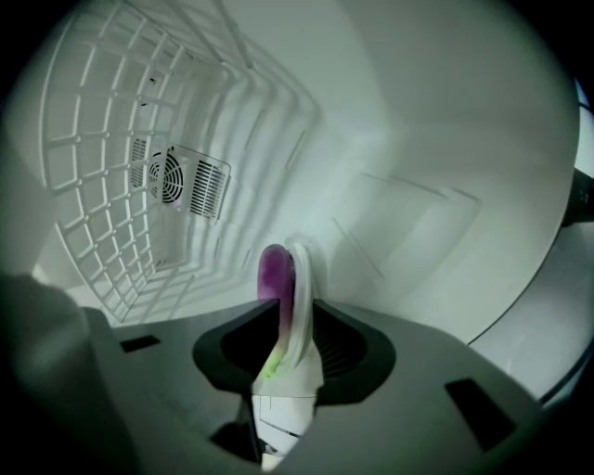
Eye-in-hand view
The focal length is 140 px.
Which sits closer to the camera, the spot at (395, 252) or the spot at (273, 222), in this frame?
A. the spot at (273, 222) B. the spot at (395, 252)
B. the spot at (395, 252)

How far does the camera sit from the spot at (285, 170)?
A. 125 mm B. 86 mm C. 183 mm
C. 183 mm

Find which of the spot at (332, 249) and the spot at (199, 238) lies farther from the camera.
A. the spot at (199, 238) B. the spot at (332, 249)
A. the spot at (199, 238)

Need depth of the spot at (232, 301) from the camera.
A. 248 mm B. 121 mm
A. 248 mm

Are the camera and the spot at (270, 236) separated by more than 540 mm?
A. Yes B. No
B. No

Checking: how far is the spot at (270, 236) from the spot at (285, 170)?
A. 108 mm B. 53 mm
A. 108 mm

